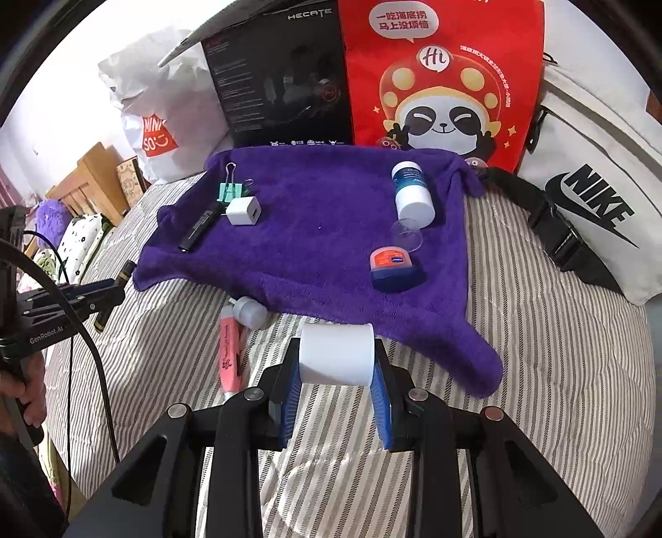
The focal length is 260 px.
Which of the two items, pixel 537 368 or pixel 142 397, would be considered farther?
pixel 142 397

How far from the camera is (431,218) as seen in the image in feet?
0.737

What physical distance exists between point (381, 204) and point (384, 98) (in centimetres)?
13.6

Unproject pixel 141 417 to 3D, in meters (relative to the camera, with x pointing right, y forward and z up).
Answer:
(-0.187, 0.164, -0.131)

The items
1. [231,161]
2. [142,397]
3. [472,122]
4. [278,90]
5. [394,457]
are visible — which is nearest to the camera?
[394,457]

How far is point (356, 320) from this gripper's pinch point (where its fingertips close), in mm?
57

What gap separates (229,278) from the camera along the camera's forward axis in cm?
19.8

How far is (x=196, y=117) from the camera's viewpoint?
29.5 centimetres

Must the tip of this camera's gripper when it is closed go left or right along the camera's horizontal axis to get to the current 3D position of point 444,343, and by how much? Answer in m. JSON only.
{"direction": "right", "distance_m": 0.071}

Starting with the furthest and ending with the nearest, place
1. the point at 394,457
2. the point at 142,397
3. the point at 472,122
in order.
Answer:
the point at 472,122 → the point at 142,397 → the point at 394,457

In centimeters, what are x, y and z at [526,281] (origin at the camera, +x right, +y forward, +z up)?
(18.5, 19.8, 0.0)

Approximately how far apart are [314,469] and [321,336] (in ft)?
0.369

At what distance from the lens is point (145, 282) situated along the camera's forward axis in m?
0.251

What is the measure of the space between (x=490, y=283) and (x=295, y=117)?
327 mm

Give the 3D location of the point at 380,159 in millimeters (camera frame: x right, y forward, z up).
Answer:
(53, 277, 145)

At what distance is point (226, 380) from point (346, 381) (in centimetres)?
11.9

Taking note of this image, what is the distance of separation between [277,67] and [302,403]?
383mm

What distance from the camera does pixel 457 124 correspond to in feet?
0.772

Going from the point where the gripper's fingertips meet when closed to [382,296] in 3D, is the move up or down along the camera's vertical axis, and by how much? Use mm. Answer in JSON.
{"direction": "up", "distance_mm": 24}

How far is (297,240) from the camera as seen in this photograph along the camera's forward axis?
25.0 centimetres

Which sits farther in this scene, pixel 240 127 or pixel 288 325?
pixel 240 127

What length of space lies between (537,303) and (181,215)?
1.345ft

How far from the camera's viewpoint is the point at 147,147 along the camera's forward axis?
0.980 ft

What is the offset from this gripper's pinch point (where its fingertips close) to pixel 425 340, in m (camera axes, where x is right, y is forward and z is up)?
(0.061, 0.036, -0.004)

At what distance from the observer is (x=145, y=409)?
169 mm

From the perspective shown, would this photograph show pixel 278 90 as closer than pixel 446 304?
No

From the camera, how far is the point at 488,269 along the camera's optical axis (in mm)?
211
